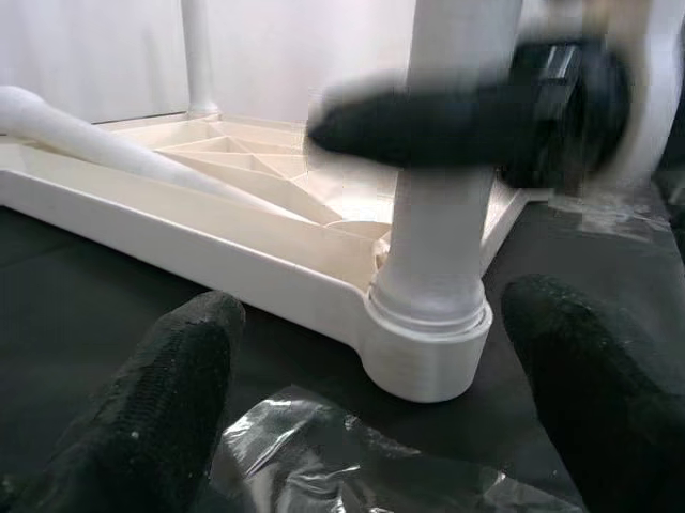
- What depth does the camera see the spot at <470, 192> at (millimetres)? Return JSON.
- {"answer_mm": 151}
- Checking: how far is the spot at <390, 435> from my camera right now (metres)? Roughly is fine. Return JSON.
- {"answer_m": 0.17}
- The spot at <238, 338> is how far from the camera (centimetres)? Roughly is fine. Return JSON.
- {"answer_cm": 10}
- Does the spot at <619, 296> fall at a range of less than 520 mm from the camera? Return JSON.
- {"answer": true}
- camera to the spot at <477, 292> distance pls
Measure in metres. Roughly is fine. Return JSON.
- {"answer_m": 0.18}
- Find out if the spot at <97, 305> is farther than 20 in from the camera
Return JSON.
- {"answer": false}
